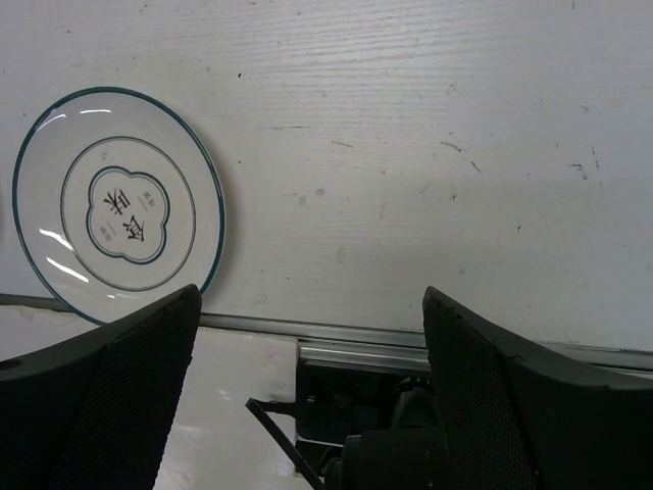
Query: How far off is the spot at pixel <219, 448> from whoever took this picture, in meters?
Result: 0.358 meters
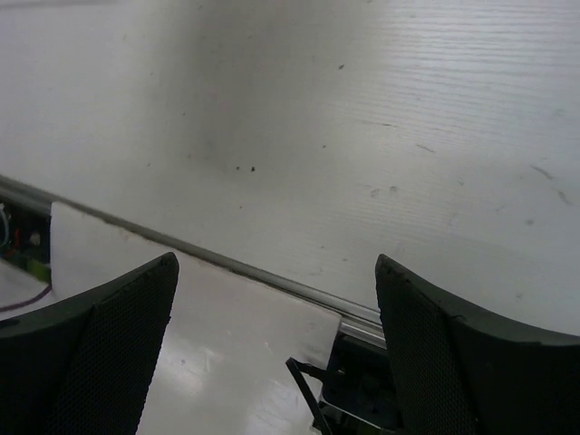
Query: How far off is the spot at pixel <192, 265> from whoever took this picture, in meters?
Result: 0.382 meters
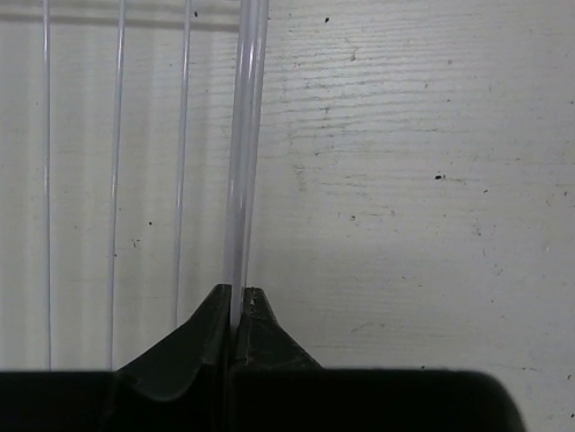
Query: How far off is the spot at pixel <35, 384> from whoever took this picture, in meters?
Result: 0.032 meters
